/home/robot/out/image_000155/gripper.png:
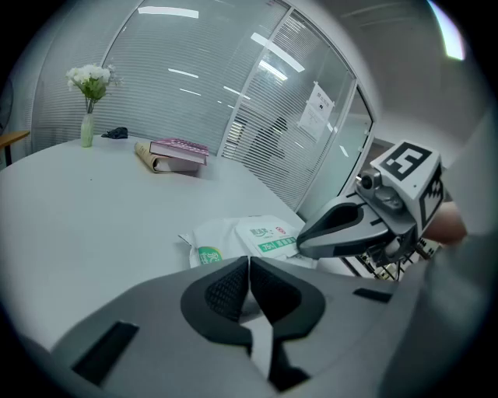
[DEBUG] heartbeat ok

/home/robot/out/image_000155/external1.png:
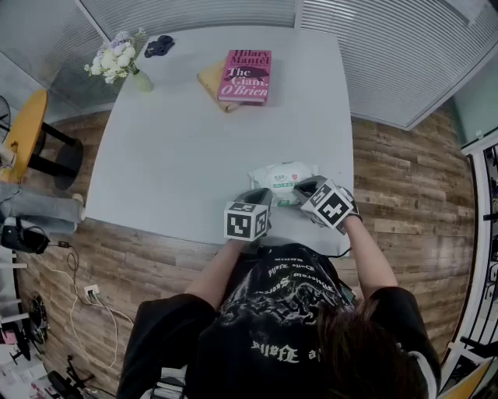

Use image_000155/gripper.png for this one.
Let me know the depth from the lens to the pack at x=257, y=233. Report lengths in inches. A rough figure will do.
6 inches
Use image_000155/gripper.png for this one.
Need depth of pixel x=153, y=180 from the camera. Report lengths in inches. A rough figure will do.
9 inches
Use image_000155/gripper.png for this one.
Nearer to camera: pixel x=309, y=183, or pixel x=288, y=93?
Pixel x=288, y=93
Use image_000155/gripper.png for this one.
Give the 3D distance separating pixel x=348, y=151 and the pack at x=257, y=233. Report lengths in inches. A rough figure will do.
90 inches
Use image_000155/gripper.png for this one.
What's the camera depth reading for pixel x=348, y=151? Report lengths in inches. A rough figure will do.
59 inches
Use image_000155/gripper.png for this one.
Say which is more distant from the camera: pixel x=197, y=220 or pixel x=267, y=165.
Pixel x=267, y=165
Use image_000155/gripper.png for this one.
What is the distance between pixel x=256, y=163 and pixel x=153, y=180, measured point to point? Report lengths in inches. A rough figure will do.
33 inches
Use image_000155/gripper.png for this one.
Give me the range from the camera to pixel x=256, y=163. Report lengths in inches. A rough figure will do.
38 inches
